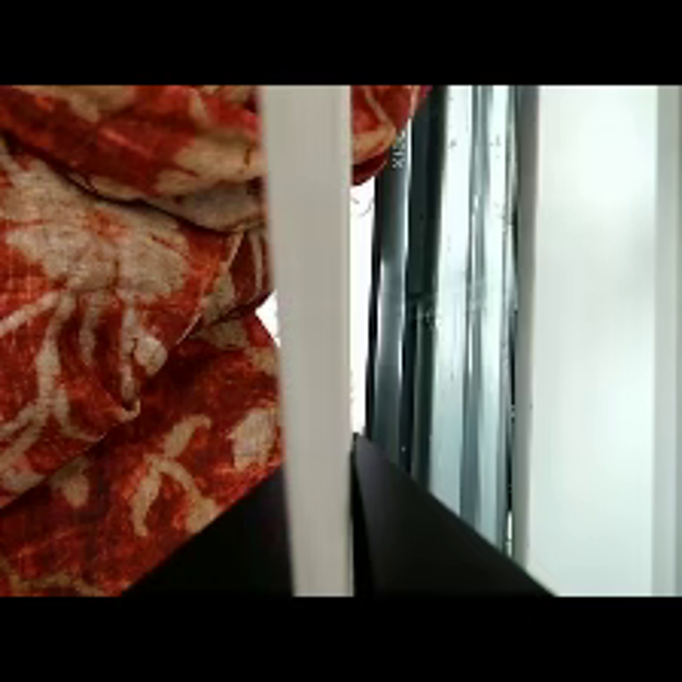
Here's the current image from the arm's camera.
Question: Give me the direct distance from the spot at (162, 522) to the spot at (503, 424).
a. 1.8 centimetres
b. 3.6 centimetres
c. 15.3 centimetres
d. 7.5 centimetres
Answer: c.

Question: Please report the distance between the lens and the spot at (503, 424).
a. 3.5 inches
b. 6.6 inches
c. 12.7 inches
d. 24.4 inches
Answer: c.

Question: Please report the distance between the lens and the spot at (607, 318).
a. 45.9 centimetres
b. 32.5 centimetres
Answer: b.

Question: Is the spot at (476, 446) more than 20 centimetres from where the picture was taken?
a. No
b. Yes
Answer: b.

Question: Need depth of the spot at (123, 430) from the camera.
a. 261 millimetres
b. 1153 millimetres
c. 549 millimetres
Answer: a.

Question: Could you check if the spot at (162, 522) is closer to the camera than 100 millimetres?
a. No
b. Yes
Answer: a.

